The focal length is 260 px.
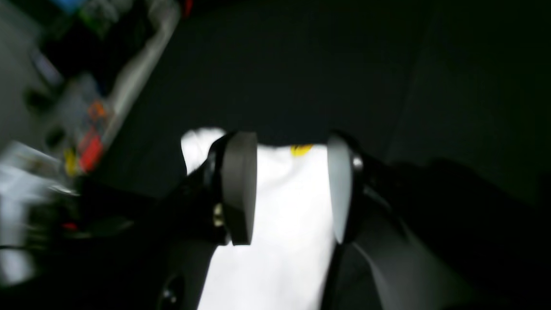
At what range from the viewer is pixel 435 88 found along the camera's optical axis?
0.238 m

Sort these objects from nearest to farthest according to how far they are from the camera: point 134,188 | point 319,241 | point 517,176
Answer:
point 517,176
point 319,241
point 134,188

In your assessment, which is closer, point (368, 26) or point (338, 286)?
point (338, 286)

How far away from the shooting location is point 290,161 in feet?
0.985

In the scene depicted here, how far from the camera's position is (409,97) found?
0.819ft

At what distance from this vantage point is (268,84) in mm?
396

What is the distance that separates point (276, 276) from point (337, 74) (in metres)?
0.236

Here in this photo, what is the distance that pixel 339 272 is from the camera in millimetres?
225

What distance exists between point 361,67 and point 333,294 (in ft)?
0.774

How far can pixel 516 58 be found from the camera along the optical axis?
20.6 cm

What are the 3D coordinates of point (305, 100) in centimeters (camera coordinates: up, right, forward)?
(6.9, 3.9, 33.5)

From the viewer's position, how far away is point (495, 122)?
0.200m

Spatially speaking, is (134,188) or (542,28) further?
(134,188)

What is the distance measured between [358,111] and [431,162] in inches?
3.68

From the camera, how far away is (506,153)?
0.616ft

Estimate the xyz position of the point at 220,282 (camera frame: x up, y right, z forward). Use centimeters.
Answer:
(-13.6, -5.8, 28.4)

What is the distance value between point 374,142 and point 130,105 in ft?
2.219

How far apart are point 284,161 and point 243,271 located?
125 millimetres

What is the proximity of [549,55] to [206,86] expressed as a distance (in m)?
0.475

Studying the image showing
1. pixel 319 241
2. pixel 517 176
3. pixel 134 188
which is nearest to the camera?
pixel 517 176

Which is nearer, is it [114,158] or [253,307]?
[253,307]

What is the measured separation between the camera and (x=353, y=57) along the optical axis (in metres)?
0.311

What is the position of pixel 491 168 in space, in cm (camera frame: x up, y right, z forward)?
(-1.0, 16.4, 19.0)
